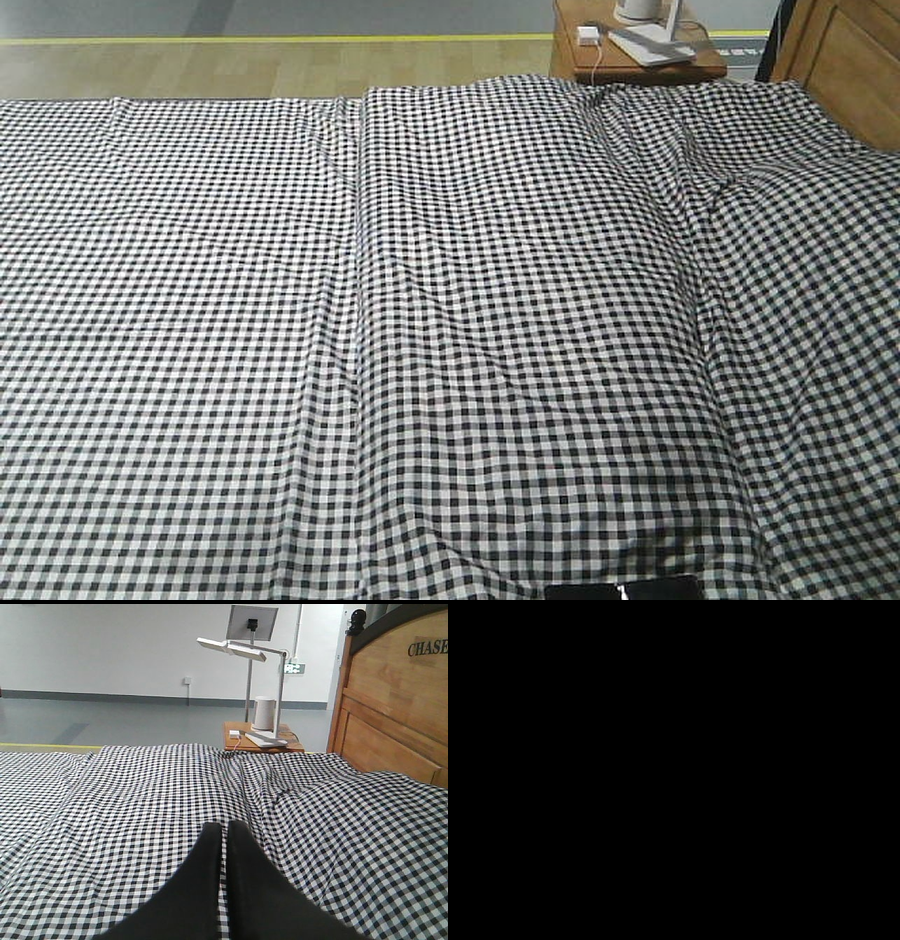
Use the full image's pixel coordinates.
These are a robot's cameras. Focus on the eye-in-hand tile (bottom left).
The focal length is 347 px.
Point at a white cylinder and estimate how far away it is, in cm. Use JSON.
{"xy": [264, 711], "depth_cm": 193.3}
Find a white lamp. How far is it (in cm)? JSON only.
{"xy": [241, 649], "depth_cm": 143.9}
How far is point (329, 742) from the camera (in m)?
1.64
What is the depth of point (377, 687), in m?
1.21
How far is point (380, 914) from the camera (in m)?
0.57
